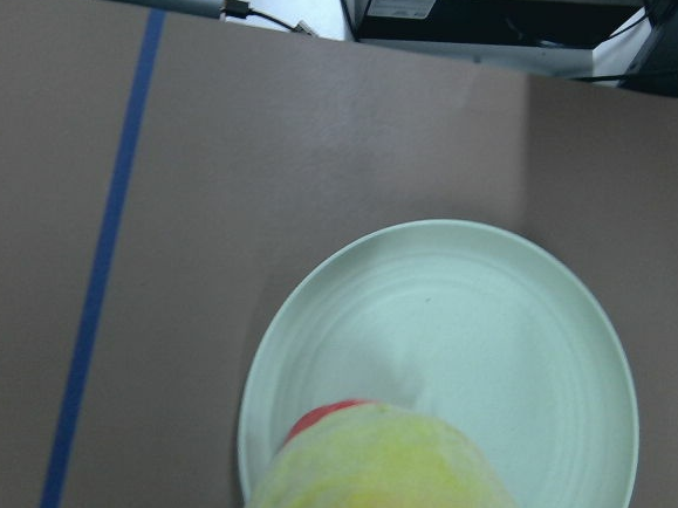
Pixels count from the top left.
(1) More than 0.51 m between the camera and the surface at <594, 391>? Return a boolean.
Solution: False
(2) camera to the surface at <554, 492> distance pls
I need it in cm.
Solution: 32.7
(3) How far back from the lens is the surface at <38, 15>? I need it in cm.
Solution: 33.5
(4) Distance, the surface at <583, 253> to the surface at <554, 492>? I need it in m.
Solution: 0.153
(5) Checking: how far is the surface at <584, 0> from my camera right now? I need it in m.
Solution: 0.437
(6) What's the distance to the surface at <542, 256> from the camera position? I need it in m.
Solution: 0.336
